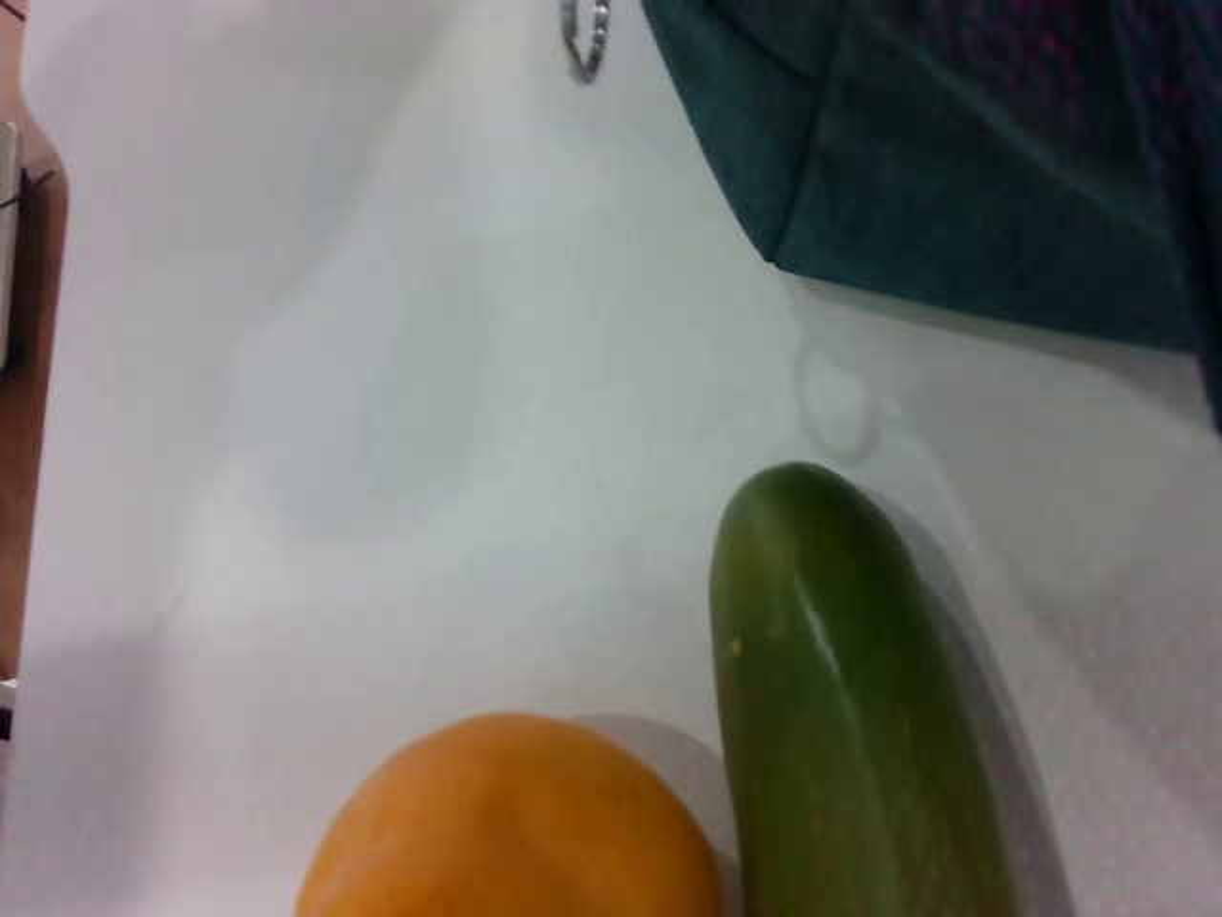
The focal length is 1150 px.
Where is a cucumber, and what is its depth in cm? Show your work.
Location: (860, 707)
Edges: (721, 715), (953, 683)
Span in the image = √((953 - 721)² + (715 - 683)²) = 234 px
True span ≈ 4.2 cm
Depth = focal length · true span / span in the image = 1150 · 4.2 / 234 = 20.6 cm
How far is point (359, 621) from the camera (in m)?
0.264
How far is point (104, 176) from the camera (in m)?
0.332
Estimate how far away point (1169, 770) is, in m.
0.207
